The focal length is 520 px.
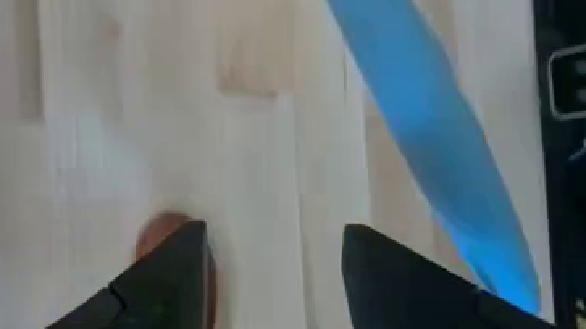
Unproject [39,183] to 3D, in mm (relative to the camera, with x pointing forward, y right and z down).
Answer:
(234, -119, 9)

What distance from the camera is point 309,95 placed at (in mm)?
299

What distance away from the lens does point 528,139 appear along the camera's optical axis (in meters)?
0.37

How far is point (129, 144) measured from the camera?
0.25 meters

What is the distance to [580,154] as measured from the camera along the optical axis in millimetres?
368

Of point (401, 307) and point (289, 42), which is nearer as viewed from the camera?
point (401, 307)

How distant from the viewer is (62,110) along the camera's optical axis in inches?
9.40

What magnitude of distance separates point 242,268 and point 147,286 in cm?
20.9

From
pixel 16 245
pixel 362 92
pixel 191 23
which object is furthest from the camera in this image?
pixel 362 92

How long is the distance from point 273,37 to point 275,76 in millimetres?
22

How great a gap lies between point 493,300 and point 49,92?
0.22 m

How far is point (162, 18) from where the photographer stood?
26.1 centimetres

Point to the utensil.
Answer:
[420, 100]

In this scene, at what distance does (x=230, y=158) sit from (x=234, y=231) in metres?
0.04

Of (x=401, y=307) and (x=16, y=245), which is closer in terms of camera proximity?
(x=401, y=307)

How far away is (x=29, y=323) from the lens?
0.757ft

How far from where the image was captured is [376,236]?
0.10 meters

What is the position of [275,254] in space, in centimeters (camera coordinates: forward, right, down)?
(28.8, -1.1, 4.9)
